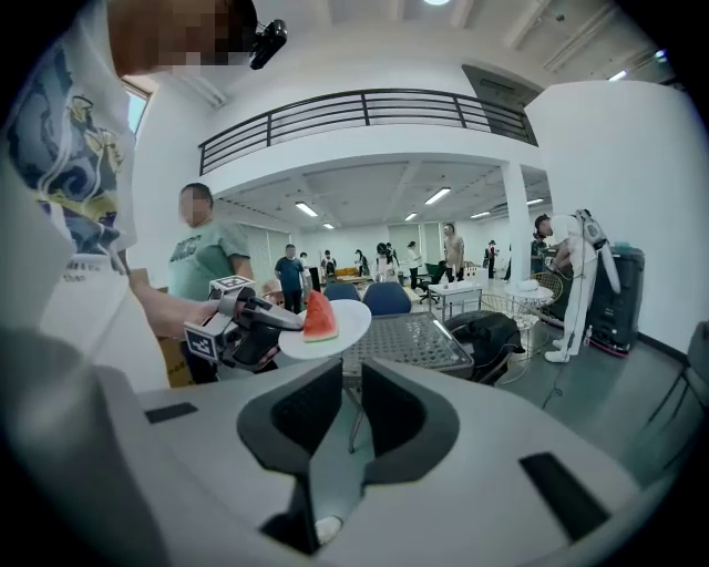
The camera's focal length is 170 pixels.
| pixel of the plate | <352, 320> |
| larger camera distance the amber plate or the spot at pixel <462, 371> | no amber plate visible |
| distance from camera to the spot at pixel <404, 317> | 1103 mm |
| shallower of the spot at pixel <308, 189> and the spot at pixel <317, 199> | the spot at pixel <308, 189> |
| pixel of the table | <410, 339> |
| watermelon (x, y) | <320, 315> |
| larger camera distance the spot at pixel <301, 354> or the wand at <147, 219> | no wand in this image |
